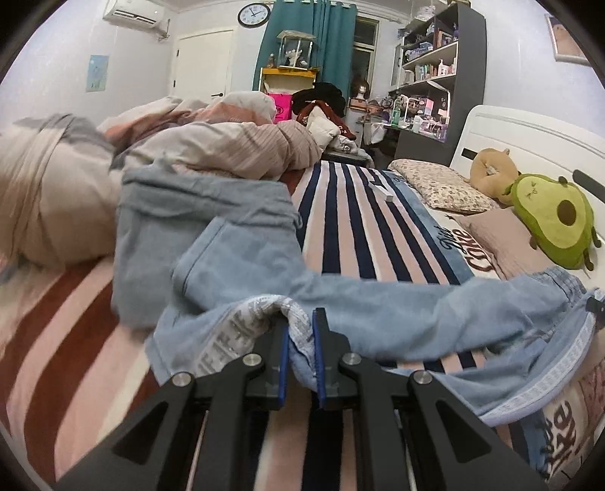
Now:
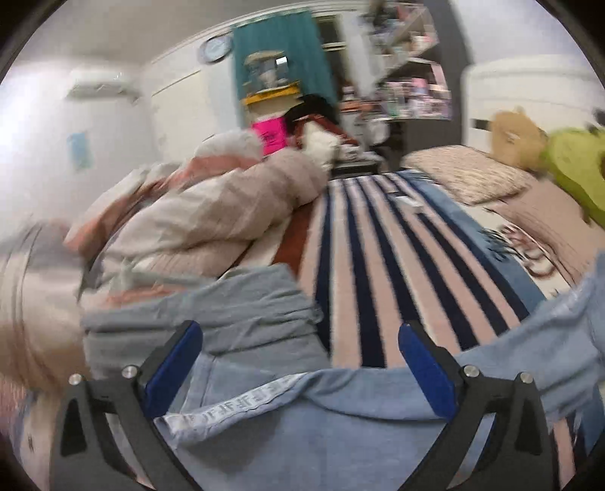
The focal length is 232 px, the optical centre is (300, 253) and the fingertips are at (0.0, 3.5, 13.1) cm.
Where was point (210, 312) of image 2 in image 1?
[230, 195]
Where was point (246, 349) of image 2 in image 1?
[249, 225]
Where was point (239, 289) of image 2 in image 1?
[254, 188]
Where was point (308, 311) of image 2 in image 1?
[295, 216]
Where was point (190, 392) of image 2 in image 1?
[200, 238]
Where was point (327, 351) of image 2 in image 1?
[300, 248]
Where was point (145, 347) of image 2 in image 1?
[177, 202]
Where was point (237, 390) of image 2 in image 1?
[236, 243]
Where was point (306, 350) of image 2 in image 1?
[288, 238]
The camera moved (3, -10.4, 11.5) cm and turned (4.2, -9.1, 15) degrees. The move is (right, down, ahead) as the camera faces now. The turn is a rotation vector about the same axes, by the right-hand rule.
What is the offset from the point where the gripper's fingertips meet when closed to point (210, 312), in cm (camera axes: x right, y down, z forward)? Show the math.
In image 1: (230, 195)
Lens distortion: too large to triangulate
Depth ≈ 23.0 cm
Right of the camera ≈ -9.6 cm
Down from the camera ≈ 6.3 cm
Offset = (right, down, depth) - fingertips = (-9.6, 6.3, 23.0) - (0.0, 3.5, 13.1) = (-9.6, 2.8, 9.9) cm
Between the fingers? no
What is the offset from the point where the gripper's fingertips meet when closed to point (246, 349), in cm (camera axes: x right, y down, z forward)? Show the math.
In image 1: (249, 225)
Lens distortion: too large to triangulate
Depth ≈ 22.4 cm
Right of the camera ≈ -5.7 cm
Down from the camera ≈ 10.0 cm
Offset = (right, down, depth) - fingertips = (-5.7, 10.0, 22.4) - (0.0, 3.5, 13.1) = (-5.7, 6.5, 9.3) cm
Between the fingers? no
